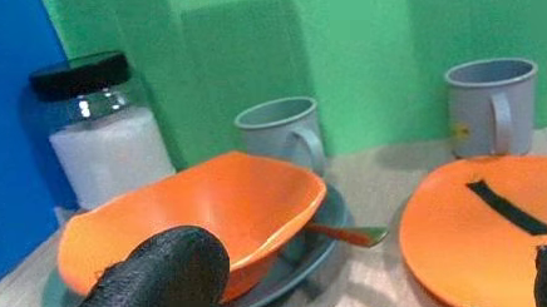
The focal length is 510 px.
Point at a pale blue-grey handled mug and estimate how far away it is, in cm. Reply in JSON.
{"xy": [281, 127], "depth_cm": 46.7}
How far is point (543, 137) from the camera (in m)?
0.520
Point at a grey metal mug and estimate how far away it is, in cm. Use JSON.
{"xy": [493, 92], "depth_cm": 44.6}
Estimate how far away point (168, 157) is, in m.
0.604
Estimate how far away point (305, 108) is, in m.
0.522
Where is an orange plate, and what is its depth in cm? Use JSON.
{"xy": [448, 221], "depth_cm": 39.5}
